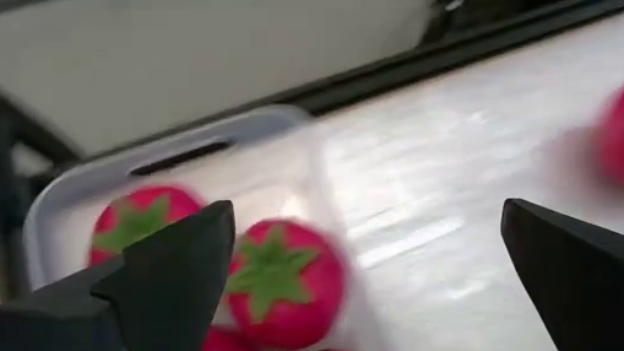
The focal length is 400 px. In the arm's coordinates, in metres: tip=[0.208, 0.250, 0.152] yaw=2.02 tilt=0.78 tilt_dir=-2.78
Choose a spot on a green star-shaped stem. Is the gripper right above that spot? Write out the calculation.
Green star-shaped stem: pixel (140, 222)
Where the gripper would land: (335, 272)
Gap right in the image ≈ -0.096 m
Gap up in the image ≈ 0.022 m
Image right, in the arm's axes = (cos(yaw), sin(yaw)) = (cos(2.02), sin(2.02)) = (-0.434, 0.901)
Image up, in the arm's axes = (-sin(yaw), cos(yaw)) = (-0.901, -0.434)
Move = gap right × image right + gap up × image up = -0.096 × (-0.434, 0.901) + 0.022 × (-0.901, -0.434) = (0.022, -0.096) m
Target = tip + move = (0.208, 0.250) + (0.022, -0.096) = (0.230, 0.154) m
Distance to move = √(0.022² + (-0.096)²) = 0.098 m
Lined up (within 0.02 m)? 0.098 ≥ 0.02, so no
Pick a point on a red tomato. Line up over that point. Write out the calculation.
Red tomato: pixel (287, 269)
Where the gripper would land: (335, 272)
Gap right in the image ≈ -0.023 m
Gap up in the image ≈ 0.001 m
Image right, in the arm's axes = (cos(yaw), sin(yaw)) = (cos(2.02), sin(2.02)) = (-0.434, 0.901)
Image up, in the arm's axes = (-sin(yaw), cos(yaw)) = (-0.901, -0.434)
Move = gap right × image right + gap up × image up = -0.023 × (-0.434, 0.901) + 0.001 × (-0.901, -0.434) = (0.009, -0.021) m
Target = tip + move = (0.208, 0.250) + (0.009, -0.021) = (0.217, 0.229) m
Distance to move = √(0.009² + (-0.021)²) = 0.023 m
Lined up before moving (within 0.02 m)? 0.023 ≥ 0.02, so no
